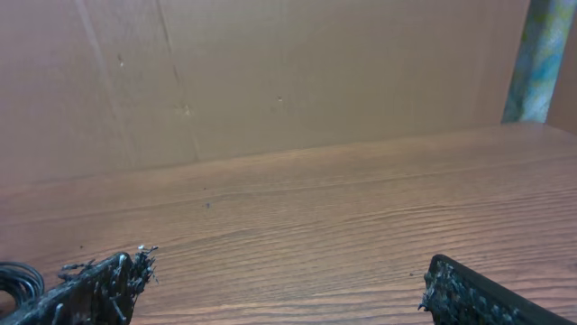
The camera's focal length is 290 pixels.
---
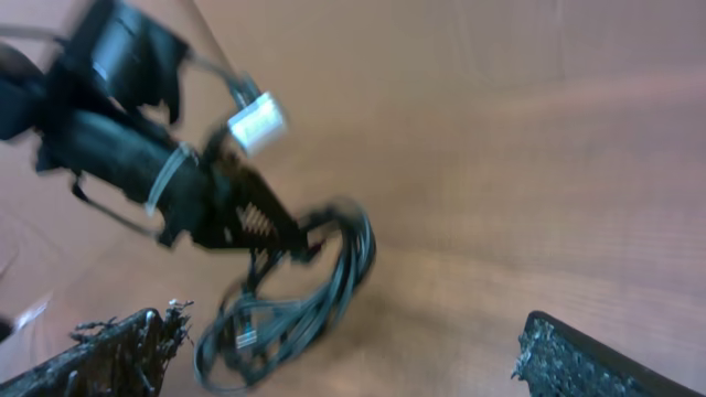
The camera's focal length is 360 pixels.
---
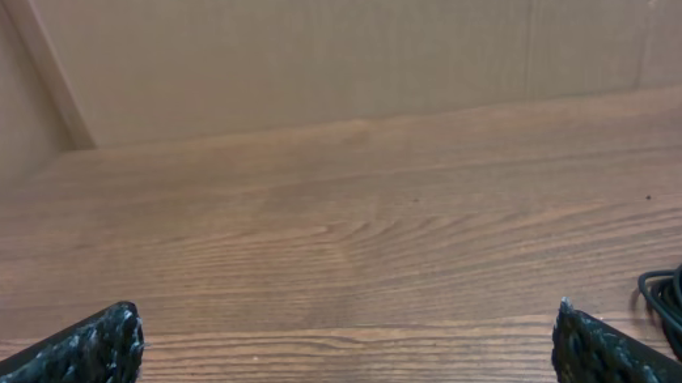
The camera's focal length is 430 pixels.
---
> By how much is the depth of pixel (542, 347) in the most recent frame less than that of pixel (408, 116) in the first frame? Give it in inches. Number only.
13.8
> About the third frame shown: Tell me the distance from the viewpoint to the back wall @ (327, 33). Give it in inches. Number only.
22.2
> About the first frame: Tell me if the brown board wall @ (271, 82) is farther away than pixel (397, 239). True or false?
True
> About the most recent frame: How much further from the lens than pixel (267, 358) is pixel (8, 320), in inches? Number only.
3.1
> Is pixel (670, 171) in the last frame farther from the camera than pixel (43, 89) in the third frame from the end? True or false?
False
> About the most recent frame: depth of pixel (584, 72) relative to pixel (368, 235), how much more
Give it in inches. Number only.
6.6
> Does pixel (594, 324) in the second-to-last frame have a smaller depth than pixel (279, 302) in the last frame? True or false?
True
